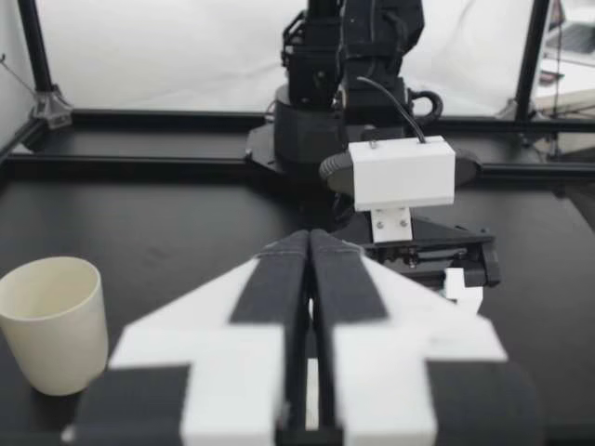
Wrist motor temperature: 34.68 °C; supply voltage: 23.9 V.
Prompt: Next: the cup at pixel (54, 321) or the point at (497, 82), which is closer to the camera?
Response: cup at pixel (54, 321)

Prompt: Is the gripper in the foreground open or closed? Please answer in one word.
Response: Closed

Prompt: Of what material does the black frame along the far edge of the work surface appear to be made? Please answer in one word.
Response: Metal

Prompt: what is distance of the point at (266, 57) to the camera
Report lengths in cm. A rough figure will do.
Response: 92

Prompt: What depth would a depth sensor at the camera report for the point at (139, 344) (cm)? A rough figure will do.
Response: 6

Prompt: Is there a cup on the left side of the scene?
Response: Yes, a cream-coloured cup stands on the left side.

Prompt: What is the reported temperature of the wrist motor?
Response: 34.68 °C

